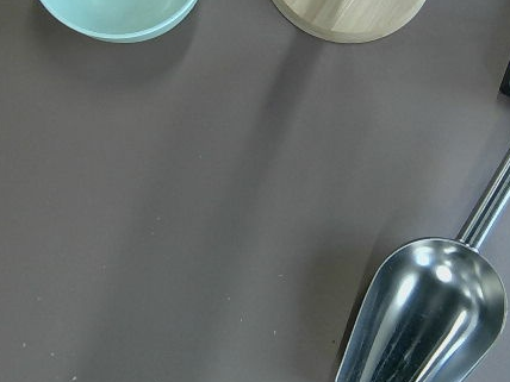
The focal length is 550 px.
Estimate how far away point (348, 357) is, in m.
0.405
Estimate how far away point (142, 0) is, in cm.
45.1
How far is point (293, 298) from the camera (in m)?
0.425
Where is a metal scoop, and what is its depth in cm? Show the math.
Pixel: (433, 310)
Edge pixels: (408, 244), (504, 318)
Size in the image = sqrt((504 - 408)^2 + (318 - 244)^2) = 121 px
True size: about 8.4 cm
Depth = focal length * true size / size in the image = 550 * 8.4 / 121 = 38.2 cm
